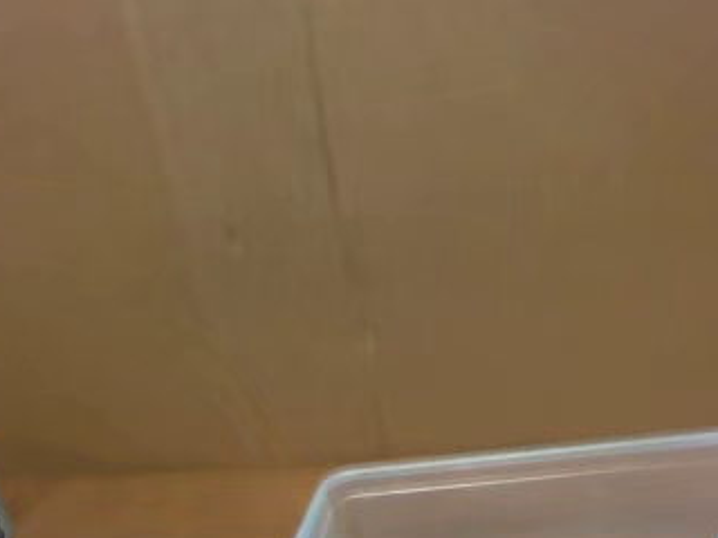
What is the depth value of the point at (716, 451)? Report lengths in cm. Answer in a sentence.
It's 42.1 cm away.
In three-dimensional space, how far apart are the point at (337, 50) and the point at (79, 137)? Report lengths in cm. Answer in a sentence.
It's about 24.6 cm.
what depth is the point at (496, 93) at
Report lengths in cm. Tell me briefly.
About 56.6 cm.
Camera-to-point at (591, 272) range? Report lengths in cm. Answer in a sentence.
The camera is 59.2 cm from the point at (591, 272).
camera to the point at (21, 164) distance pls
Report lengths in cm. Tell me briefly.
66.6 cm or so.
